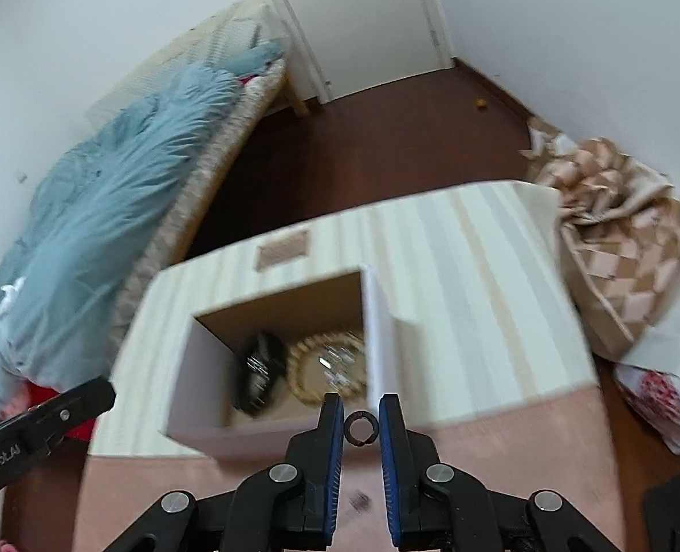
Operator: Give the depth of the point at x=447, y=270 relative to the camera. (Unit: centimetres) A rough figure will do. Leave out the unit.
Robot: 32
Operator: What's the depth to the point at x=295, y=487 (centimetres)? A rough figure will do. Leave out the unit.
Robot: 7
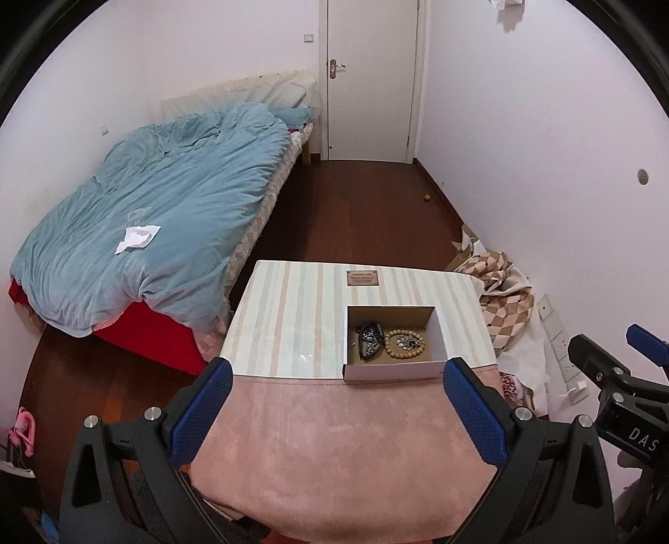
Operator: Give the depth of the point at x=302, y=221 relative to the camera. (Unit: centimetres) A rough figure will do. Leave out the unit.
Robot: 156
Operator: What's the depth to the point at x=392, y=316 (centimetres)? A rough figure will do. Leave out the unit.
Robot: 48
